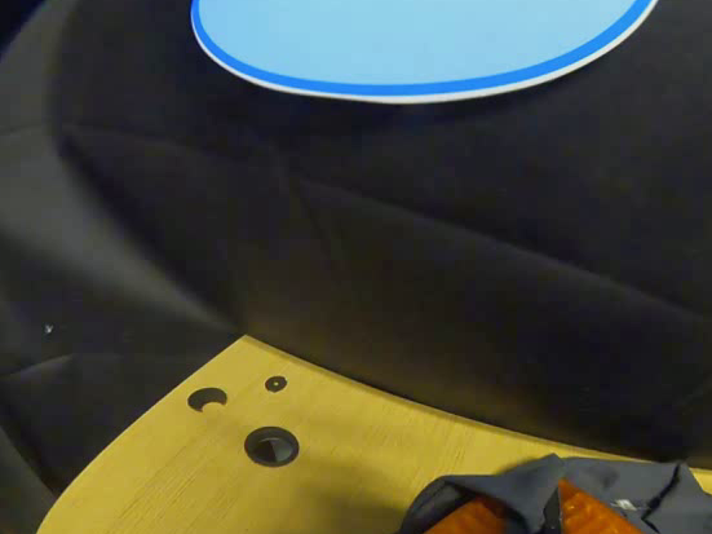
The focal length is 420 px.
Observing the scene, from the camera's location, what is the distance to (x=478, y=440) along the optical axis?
1.229ft

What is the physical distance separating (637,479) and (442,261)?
320 mm

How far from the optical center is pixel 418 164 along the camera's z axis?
22.2 centimetres

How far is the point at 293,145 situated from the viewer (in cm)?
25.8

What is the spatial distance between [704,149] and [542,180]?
8.6 centimetres

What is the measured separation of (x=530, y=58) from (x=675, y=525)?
44.6 cm

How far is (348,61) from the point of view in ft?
0.667

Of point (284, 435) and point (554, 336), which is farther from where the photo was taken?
point (284, 435)

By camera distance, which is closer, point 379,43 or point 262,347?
point 379,43

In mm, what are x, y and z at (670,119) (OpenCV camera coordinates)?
(134, -84, 139)

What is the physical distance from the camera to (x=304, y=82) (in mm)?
221

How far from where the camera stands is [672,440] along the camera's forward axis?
25.7 centimetres

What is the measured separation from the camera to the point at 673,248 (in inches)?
6.65

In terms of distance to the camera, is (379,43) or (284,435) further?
(284,435)

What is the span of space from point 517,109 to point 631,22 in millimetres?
75

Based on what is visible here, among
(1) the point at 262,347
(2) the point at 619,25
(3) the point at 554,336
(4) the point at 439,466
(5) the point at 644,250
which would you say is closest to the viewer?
(2) the point at 619,25

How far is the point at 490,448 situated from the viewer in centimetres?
36.4

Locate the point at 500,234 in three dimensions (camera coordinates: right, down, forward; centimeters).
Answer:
(8.0, -2.1, 22.0)

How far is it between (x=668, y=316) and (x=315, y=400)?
363 mm

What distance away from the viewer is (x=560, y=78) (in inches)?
6.23

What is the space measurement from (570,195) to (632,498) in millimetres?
343

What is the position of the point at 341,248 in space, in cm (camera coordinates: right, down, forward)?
(-1.0, -1.4, 29.2)

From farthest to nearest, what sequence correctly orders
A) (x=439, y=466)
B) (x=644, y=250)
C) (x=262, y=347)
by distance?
(x=262, y=347)
(x=439, y=466)
(x=644, y=250)
